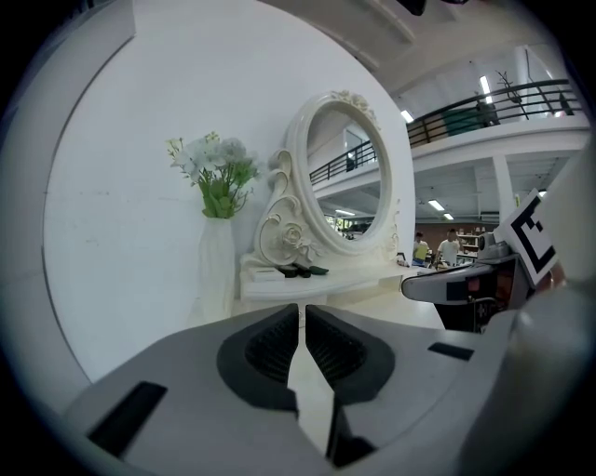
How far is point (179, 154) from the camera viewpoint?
13.9 centimetres

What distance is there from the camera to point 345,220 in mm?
494

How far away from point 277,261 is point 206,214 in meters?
0.204

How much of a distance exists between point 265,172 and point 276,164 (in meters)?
0.044

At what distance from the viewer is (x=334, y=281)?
0.329m

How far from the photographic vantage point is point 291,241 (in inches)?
13.82

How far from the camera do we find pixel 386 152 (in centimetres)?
55.2

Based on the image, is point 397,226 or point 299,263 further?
point 397,226

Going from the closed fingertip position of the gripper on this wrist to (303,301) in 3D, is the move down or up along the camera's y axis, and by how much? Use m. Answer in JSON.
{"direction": "down", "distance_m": 0.077}

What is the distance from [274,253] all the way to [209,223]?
17.4cm

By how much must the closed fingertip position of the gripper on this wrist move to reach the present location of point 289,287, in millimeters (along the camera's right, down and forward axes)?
(-29, 45, 151)

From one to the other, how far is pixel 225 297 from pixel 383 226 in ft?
1.981

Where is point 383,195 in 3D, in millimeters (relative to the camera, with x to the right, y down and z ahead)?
(397, -196, 601)

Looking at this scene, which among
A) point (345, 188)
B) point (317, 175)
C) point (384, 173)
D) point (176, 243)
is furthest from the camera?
point (384, 173)

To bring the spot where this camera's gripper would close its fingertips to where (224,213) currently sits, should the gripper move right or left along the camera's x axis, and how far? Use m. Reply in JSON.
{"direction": "left", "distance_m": 0.140}

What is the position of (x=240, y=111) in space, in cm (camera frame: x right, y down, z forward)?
(-17.6, -37.5, 31.7)

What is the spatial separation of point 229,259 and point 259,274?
0.230 feet

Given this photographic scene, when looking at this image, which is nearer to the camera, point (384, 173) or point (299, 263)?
point (299, 263)

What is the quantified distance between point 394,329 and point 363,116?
0.776m

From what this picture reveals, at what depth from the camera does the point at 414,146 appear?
7.879 feet

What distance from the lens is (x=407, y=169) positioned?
2.453 ft

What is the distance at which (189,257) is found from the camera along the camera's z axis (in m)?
0.300

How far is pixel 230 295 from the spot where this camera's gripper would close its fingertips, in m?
0.196

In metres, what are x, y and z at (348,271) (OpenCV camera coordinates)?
(0.160, 0.113, 0.441)

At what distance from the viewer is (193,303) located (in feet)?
0.909

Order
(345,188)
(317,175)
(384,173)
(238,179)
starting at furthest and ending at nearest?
(384,173)
(345,188)
(317,175)
(238,179)

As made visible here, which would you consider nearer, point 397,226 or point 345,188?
point 345,188
